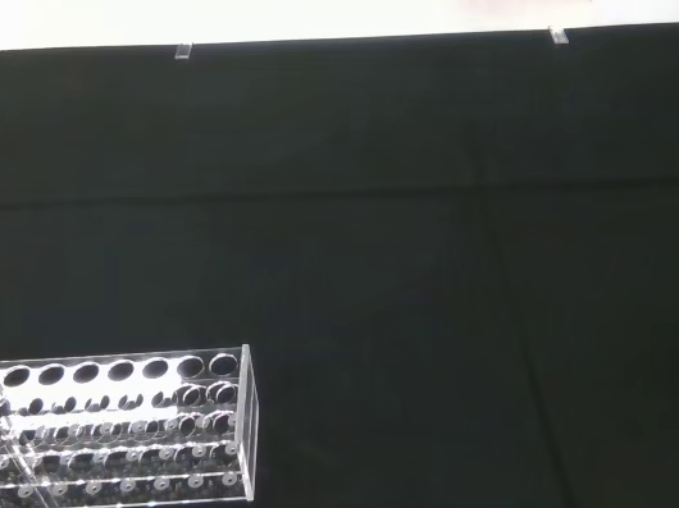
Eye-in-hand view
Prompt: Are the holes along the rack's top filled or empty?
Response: They look empty

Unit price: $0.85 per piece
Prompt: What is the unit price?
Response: The unit price is $0.85 per piece.

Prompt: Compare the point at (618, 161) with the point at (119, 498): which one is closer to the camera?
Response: The point at (119, 498)

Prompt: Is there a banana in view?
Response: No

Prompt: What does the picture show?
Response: A clear plastic rack with rows of round holes sits at the lower left against a creased black cloth, with a bright white strip along the top and two small clear clips on the cloth's edge.

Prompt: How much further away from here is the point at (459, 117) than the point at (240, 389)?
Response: Around 36.3 centimetres

